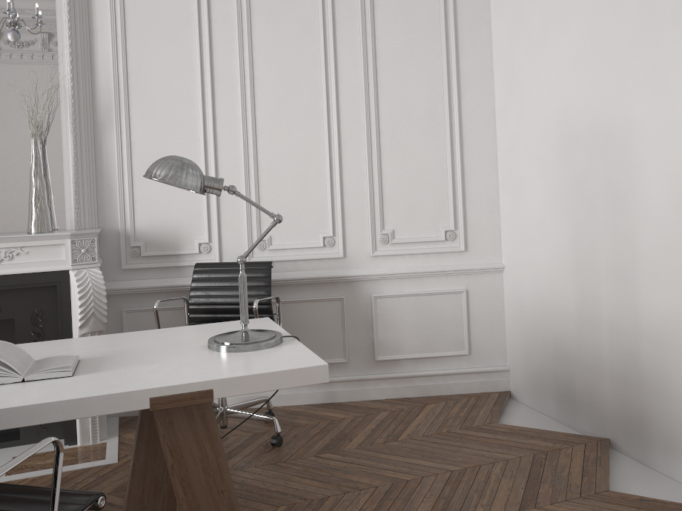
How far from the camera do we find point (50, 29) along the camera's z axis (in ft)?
12.4

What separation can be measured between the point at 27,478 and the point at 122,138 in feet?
6.25

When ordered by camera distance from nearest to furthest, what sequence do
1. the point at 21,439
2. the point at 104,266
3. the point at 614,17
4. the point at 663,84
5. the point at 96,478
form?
1. the point at 663,84
2. the point at 614,17
3. the point at 96,478
4. the point at 21,439
5. the point at 104,266

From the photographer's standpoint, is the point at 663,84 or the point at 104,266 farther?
the point at 104,266

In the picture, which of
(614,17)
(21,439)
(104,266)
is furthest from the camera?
(104,266)

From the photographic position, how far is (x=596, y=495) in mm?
2757

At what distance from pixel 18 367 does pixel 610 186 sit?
8.58 ft

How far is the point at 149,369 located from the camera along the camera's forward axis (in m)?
2.15

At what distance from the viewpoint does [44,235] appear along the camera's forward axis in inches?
137

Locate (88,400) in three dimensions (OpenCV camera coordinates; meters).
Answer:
(-0.70, 0.40, 1.89)

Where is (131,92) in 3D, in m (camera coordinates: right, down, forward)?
(-1.27, -0.99, 3.92)

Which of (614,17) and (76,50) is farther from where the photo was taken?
(76,50)

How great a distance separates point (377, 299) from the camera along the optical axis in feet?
13.4

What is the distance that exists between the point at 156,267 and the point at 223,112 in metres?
1.02

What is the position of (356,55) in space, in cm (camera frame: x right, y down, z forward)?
(10, -123, 396)

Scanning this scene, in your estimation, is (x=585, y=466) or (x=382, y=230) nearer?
(x=585, y=466)

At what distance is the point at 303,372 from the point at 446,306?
219 cm

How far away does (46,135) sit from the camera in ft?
12.5

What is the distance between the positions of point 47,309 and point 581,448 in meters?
2.87

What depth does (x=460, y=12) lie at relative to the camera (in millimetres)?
3962

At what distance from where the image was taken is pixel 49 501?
5.57 feet

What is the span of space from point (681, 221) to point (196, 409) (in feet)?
6.87

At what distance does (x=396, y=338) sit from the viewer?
4.12 meters
